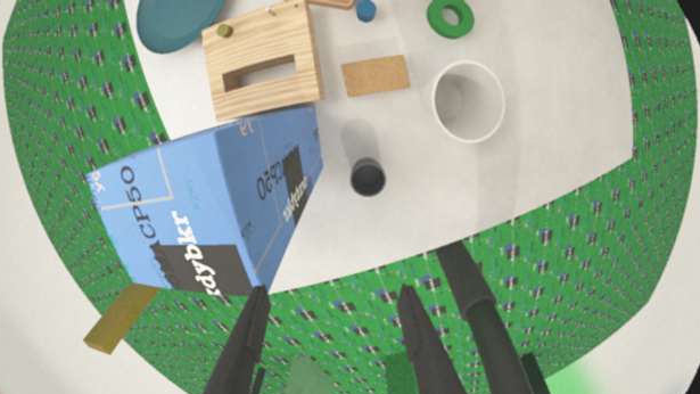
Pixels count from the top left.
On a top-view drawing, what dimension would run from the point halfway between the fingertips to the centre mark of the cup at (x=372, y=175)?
3.3 cm.

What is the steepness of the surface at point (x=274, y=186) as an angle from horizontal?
90 degrees.

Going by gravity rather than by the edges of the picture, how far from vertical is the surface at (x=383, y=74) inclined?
90 degrees.

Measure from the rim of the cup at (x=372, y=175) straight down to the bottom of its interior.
3.8 cm.

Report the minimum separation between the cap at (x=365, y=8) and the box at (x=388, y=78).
5.7 cm.

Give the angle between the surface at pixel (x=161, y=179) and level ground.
0 degrees.

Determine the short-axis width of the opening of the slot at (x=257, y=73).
2.6 cm.

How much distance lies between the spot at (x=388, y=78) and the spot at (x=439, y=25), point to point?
10.8 cm.

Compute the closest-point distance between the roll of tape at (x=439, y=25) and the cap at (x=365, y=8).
7.2 cm.

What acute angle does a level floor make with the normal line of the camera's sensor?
67 degrees.

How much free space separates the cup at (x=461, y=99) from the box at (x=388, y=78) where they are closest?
1.8 cm.

